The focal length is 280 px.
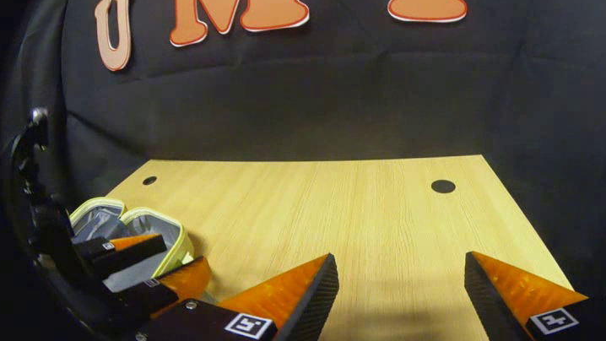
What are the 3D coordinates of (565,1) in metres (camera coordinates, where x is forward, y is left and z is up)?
(0.247, -0.514, 0.408)

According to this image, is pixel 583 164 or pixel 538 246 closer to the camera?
pixel 538 246

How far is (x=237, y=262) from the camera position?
1.472ft

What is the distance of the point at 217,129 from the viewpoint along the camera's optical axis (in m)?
0.708

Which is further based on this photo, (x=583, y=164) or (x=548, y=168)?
(x=548, y=168)

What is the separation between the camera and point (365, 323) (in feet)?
0.981

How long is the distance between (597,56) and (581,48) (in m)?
0.043

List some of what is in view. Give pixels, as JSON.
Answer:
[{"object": "suitcase", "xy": [168, 237]}]

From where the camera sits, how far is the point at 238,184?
677 millimetres

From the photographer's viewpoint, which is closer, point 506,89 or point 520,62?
point 520,62

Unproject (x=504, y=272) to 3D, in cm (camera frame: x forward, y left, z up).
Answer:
(9.9, -9.3, -6.3)

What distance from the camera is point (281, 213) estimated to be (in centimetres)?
54.8

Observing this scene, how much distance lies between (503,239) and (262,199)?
1.601 ft

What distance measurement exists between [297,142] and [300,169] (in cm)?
7.7

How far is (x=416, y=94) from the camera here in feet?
1.709

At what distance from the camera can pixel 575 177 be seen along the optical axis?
0.408 metres

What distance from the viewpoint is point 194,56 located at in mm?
570

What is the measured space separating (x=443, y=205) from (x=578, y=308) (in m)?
0.448
